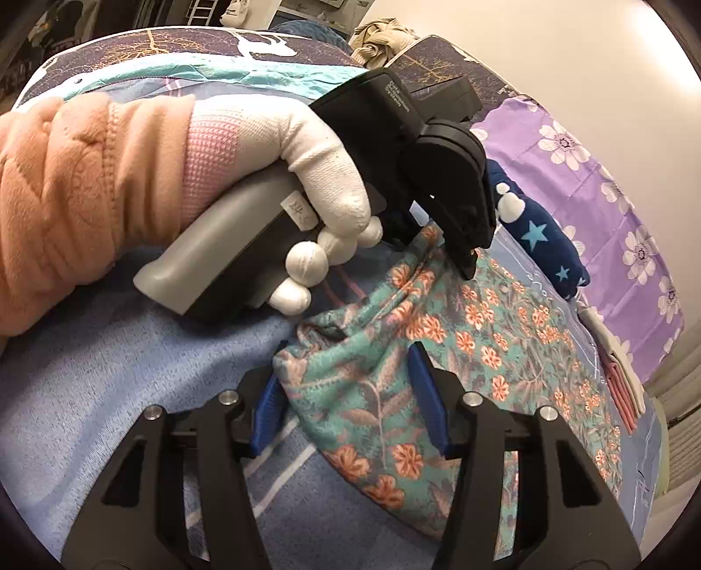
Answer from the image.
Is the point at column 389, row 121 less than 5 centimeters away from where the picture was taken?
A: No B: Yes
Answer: A: No
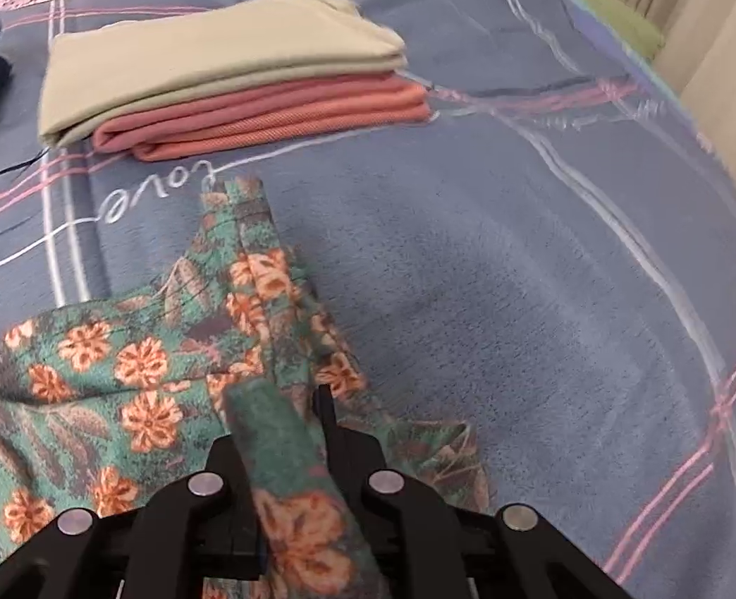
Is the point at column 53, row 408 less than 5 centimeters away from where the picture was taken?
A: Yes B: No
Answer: B: No
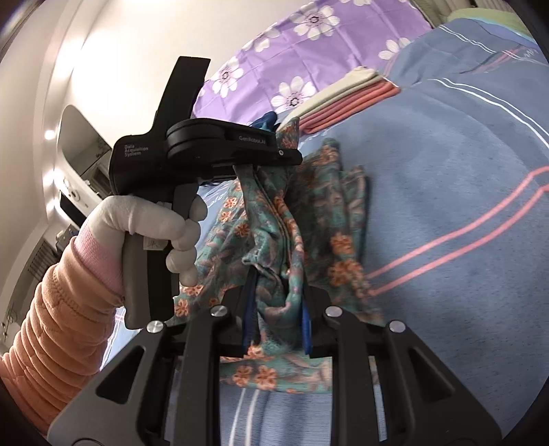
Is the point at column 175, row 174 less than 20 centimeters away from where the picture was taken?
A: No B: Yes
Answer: B: Yes
